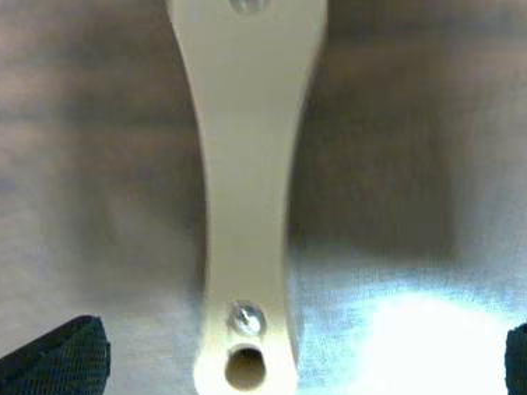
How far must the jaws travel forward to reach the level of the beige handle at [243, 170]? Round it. approx. 2 cm
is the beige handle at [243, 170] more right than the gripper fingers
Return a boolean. false
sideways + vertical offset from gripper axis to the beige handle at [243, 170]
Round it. left 1 cm; up 3 cm
